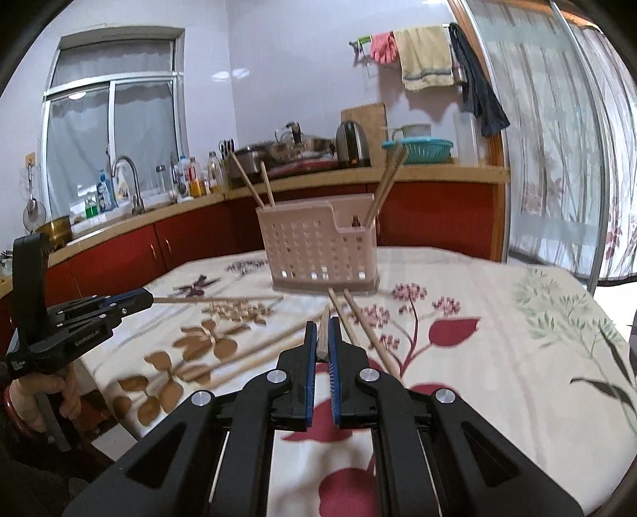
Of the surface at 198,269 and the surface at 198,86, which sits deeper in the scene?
The surface at 198,86
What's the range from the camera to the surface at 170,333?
About 12.6 inches
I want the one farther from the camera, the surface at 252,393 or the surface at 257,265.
The surface at 257,265
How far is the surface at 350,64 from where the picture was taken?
About 38.2 inches
